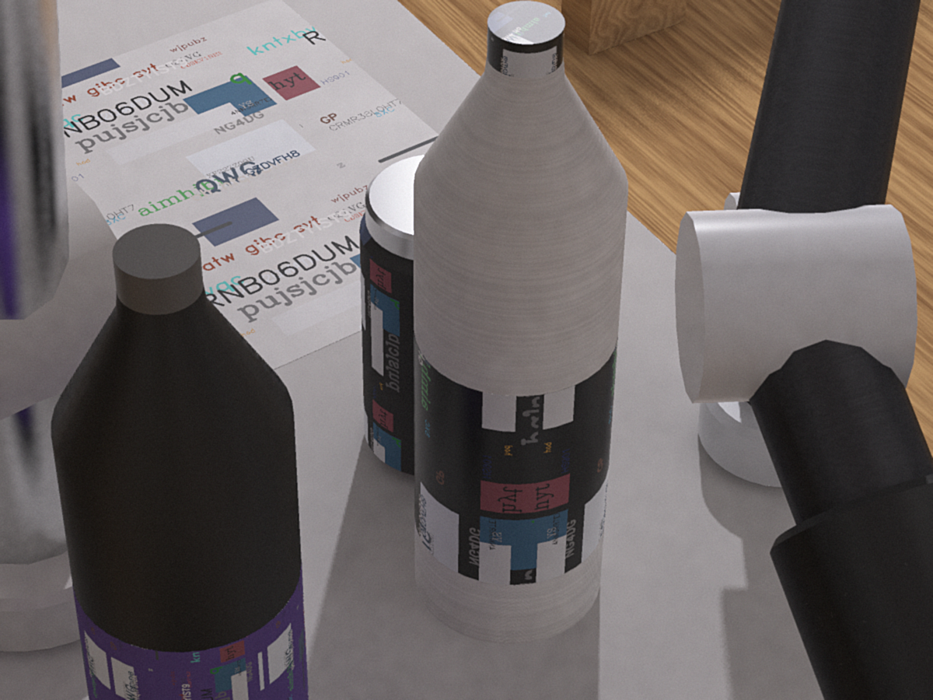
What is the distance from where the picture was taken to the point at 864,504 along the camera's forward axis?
0.710 metres

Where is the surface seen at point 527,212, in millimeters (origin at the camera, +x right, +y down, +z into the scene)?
(24, -54, 928)

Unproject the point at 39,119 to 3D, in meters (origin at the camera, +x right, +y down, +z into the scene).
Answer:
(-0.165, -0.089, 0.908)

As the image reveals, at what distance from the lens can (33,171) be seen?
92.4cm

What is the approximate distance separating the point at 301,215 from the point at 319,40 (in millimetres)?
175

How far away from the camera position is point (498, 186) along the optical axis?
92.6cm

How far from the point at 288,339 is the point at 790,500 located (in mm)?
539

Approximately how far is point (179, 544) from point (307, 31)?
0.676m

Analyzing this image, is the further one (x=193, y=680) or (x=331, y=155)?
(x=331, y=155)

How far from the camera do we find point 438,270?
0.958 metres

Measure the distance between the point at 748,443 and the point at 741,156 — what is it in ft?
4.762

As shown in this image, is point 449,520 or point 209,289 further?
point 209,289

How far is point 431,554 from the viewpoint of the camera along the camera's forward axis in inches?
42.24

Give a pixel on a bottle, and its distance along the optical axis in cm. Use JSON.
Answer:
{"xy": [515, 343], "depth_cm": 96.3}

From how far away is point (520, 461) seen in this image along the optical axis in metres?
1.008

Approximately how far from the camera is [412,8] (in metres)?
2.776

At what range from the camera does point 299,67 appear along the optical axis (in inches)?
56.29
